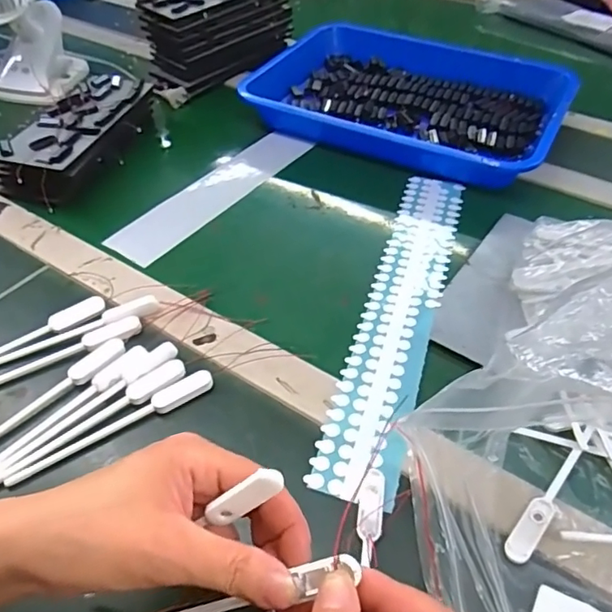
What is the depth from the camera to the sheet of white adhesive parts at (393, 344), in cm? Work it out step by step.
Opposite edges: (428, 178), (347, 499)
True size across the line of sight ~ 28.8 cm
Apparent size = sqrt((428 - 347)**2 + (499 - 178)**2) = 331 px
Focal length ~ 540 px
Depth = focal length * true size / apparent size = 540 * 28.8 / 331 = 47.0 cm
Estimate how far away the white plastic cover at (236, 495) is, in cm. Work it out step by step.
Opposite edges: (203, 526), (281, 472)
True size across the line of sight ~ 4.4 cm
Apparent size = sqrt((281 - 203)**2 + (526 - 472)**2) = 95 px
Depth = focal length * true size / apparent size = 540 * 4.4 / 95 = 25.0 cm
